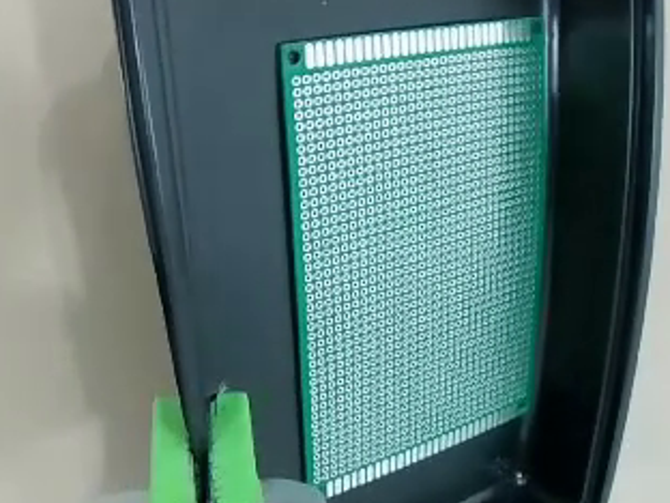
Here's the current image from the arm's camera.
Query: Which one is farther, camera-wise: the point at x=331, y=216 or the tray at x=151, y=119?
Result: The point at x=331, y=216 is deeper.
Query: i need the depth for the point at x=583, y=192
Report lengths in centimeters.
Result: Close to 19.7 cm.
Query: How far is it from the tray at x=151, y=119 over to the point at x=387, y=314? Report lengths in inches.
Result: ~3.6 in
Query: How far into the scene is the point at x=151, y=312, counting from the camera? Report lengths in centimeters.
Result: About 17.9 cm from the camera.
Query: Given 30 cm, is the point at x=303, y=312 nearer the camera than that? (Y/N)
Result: Y.
